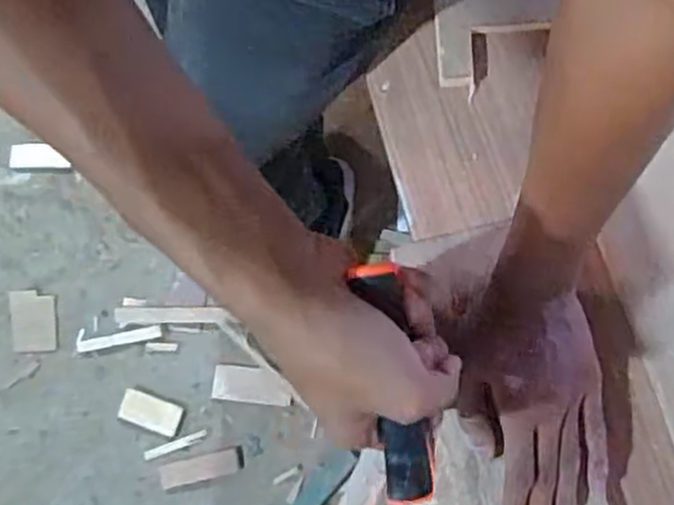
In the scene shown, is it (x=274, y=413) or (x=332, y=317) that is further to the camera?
(x=274, y=413)

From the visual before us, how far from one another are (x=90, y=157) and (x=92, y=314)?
3.523 feet

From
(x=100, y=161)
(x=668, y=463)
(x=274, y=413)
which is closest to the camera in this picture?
(x=100, y=161)

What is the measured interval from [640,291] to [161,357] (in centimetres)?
92.9

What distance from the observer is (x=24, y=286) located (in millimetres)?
1298

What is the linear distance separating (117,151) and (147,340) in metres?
1.041

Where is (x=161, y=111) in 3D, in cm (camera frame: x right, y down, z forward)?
(-6.8, -5.5, 29.3)

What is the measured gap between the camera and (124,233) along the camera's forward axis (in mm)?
1313

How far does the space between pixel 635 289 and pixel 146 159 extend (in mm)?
361

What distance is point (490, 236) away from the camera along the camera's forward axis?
52.7cm

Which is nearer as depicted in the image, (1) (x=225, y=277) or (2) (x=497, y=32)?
(1) (x=225, y=277)

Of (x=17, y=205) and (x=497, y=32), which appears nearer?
(x=497, y=32)

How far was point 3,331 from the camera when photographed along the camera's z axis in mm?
1298

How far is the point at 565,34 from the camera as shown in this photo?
312 millimetres

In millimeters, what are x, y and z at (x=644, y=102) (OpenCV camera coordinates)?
(122, -60, 285)

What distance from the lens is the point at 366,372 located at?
30.7 centimetres

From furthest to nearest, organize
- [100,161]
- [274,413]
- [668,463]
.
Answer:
[274,413]
[668,463]
[100,161]

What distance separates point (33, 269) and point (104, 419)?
28.7 centimetres

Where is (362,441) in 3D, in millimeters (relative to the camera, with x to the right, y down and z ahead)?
(13, 87, 347)

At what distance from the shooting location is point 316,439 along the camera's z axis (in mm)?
1225

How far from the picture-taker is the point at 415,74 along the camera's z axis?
0.550 metres

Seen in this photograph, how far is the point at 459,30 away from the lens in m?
0.541

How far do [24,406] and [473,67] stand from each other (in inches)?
41.55
